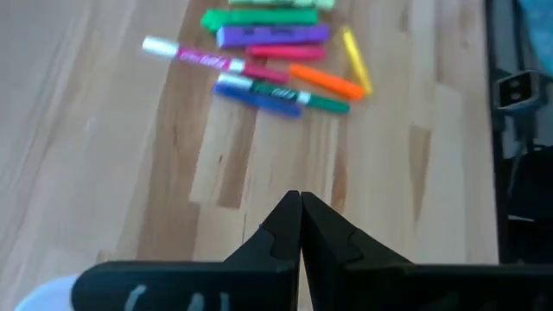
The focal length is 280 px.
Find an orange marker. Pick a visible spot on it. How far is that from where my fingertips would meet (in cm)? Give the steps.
Where the fingertips would meet: pixel (304, 207), depth ≈ 11.0 cm
Orange marker: pixel (348, 90), depth ≈ 30.1 cm
Ahead = object depth - fingertip depth = 30.1 - 11.0 = 19.1 cm
Right of the fingertips ≈ 6.5 cm
Down from the fingertips ≈ -9.2 cm
Distance = sqrt(ahead^2 + right^2 + down^2) = sqrt(19.1^2 + 6.5^2 + (-9.2)^2) = 22.2 cm
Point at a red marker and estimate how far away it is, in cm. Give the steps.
Pixel: (160, 47)
Opposite edges: (143, 42), (288, 78)
Size in the image = sqrt((288 - 143)^2 + (78 - 42)^2) = 149 px
Physical size ≈ 13.8 cm
Depth = focal length * physical size / size in the image = 280 * 13.8 / 149 = 25.9 cm
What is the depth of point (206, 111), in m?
0.256
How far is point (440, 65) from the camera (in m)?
0.369
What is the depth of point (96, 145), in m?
0.221
